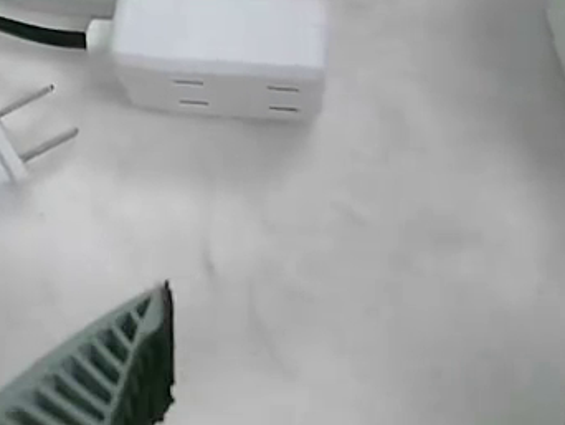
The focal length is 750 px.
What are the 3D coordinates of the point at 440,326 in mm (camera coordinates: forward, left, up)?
(176, -35, -25)

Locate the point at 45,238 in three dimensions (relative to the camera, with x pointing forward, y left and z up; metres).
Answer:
(0.175, 0.056, -0.006)

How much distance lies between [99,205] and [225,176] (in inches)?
1.21

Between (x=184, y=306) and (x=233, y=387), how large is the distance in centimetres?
2.1

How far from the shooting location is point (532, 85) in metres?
0.18

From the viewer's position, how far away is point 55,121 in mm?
176

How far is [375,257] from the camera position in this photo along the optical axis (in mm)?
176

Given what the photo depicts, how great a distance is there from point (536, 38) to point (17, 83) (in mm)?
123

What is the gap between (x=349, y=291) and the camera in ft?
0.58

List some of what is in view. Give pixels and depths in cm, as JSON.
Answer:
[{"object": "table", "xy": [398, 207], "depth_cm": 17.7}]

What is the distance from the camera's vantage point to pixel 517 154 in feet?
0.58

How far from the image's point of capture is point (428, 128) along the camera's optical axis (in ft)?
0.58

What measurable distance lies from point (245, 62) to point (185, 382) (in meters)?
0.07

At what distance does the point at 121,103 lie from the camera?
17.6cm

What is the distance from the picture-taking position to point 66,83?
17.6 cm
